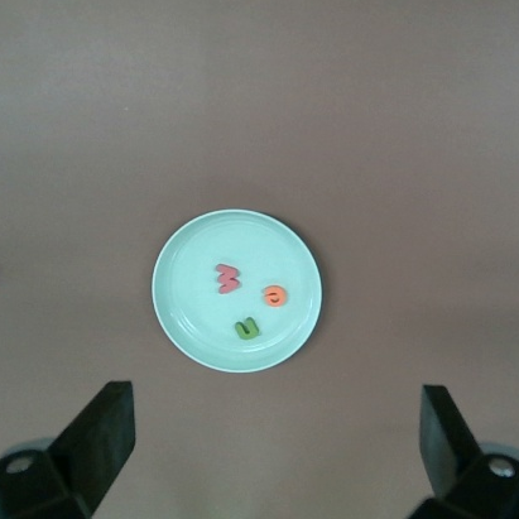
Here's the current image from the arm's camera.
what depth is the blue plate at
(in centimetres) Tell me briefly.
Its depth is about 60 cm.
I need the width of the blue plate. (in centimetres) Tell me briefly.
20 cm
